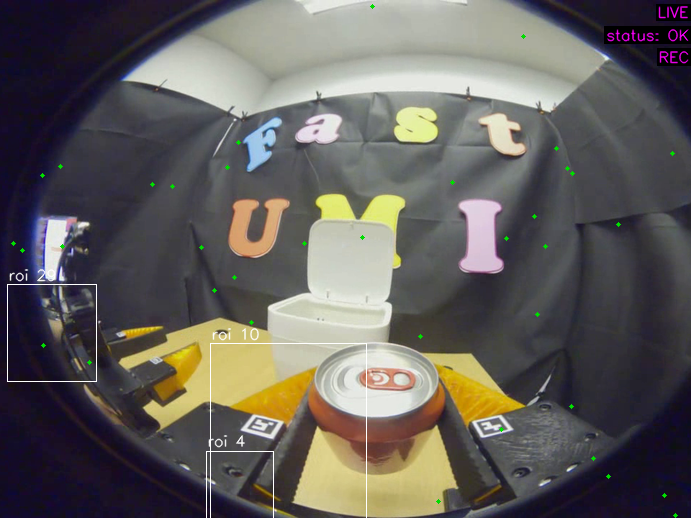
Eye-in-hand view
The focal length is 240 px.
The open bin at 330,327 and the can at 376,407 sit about 25.2 centimeters from each other.
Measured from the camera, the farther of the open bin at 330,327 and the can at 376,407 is the open bin.
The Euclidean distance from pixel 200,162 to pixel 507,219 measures 153.2 centimeters.
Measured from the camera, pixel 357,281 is 49.1 centimeters away.
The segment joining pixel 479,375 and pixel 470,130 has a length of 107.1 centimeters.
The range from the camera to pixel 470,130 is 72.2 centimeters.
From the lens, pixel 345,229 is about 49.4 centimeters away.
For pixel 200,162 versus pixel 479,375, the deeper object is pixel 200,162.
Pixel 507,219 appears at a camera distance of 64.8 centimeters.
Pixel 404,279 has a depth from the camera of 77.9 centimeters.
